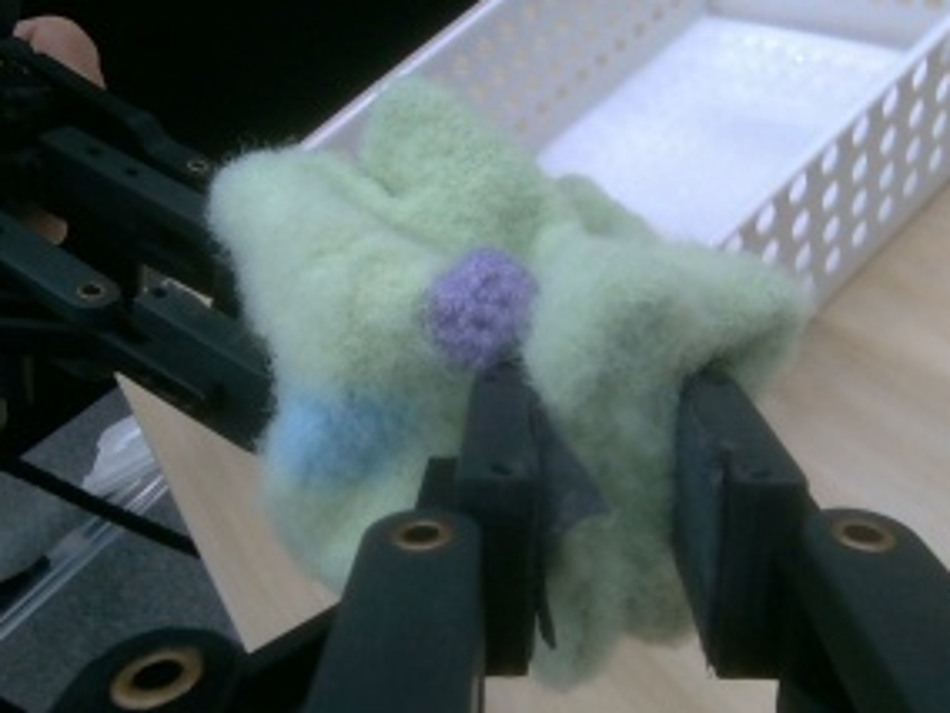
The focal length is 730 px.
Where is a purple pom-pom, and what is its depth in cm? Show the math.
Location: (480, 292)
Edge pixels: (441, 351), (524, 268)
Apparent span = √((524 - 441)² + (351 - 268)²) = 117 px
True span ≈ 1.4 cm
Distance = focal length × true span / apparent span = 730 × 1.4 / 117 = 8.7 cm
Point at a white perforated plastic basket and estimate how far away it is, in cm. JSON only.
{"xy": [771, 102], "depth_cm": 35.6}
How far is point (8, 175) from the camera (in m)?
0.168
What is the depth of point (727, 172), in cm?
33.9
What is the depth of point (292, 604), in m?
0.288
